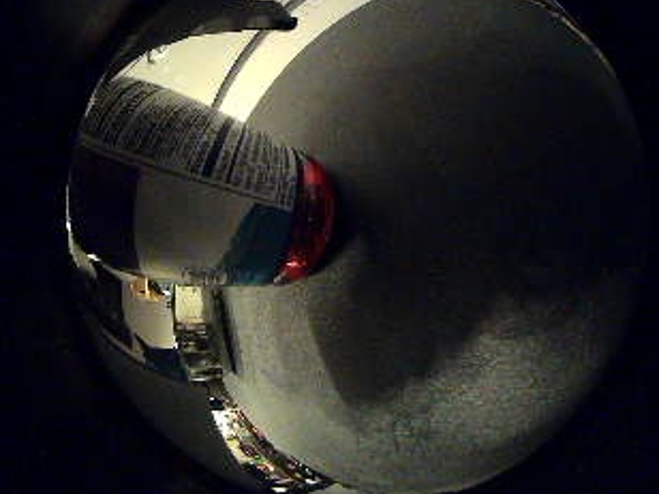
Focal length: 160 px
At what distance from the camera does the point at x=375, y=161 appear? That's 6.3 cm.
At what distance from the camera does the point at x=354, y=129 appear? That's 7.4 cm.
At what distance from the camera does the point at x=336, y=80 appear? That's 9.3 cm.
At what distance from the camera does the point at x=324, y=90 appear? That's 10.4 cm.
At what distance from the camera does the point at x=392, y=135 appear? That's 5.7 cm.
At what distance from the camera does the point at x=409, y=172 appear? That's 5.2 cm.
